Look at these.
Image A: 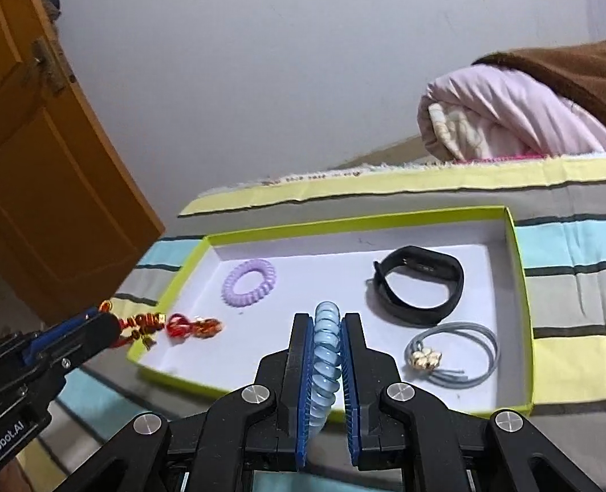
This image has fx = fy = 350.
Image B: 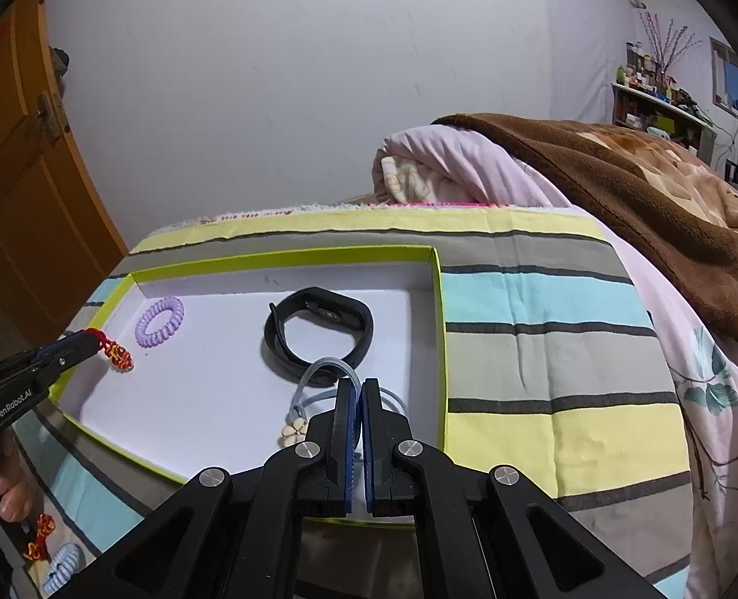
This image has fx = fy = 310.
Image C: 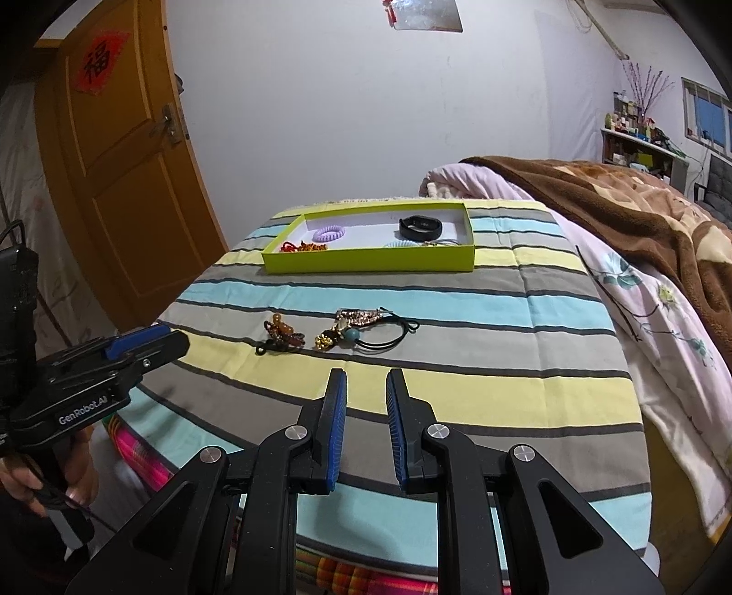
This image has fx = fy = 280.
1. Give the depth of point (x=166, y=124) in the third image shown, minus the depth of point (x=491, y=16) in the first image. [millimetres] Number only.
-288
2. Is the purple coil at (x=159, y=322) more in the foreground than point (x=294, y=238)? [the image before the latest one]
yes
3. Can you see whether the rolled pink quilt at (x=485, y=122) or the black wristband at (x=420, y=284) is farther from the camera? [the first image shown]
rolled pink quilt
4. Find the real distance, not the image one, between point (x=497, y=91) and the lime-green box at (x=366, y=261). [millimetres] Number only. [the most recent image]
1619
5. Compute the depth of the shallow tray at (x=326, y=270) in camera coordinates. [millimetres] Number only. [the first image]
291
